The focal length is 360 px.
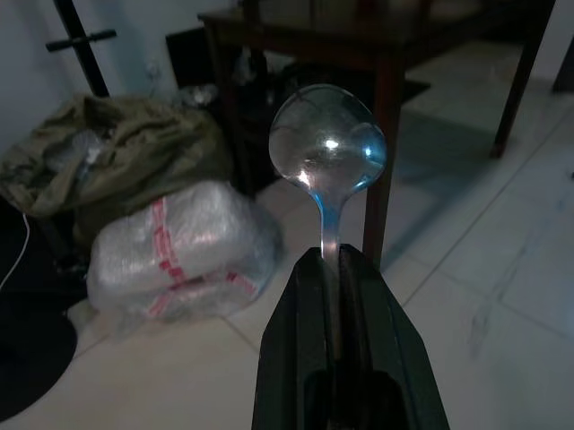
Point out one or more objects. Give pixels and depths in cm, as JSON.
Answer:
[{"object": "spoon", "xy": [328, 143], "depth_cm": 12.6}]

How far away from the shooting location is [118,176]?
0.939 metres

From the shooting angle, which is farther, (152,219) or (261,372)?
(152,219)

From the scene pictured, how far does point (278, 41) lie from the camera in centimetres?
86.2

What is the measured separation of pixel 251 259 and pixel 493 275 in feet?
2.310

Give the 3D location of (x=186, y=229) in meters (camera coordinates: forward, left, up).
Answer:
(0.923, 0.247, -0.051)

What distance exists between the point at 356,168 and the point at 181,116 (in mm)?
1092

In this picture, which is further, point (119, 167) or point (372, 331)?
point (119, 167)

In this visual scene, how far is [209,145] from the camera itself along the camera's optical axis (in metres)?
1.096

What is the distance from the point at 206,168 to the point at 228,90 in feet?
0.833

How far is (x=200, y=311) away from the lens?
99.3cm

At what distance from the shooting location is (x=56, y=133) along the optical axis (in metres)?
1.057

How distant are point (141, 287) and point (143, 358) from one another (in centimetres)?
19.6

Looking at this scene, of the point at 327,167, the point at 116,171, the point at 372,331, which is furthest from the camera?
the point at 116,171

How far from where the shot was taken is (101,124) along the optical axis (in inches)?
44.33

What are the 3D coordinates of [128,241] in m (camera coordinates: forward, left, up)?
(0.934, 0.398, -0.081)

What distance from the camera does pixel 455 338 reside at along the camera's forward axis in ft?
2.997

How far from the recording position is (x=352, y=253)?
0.311 ft
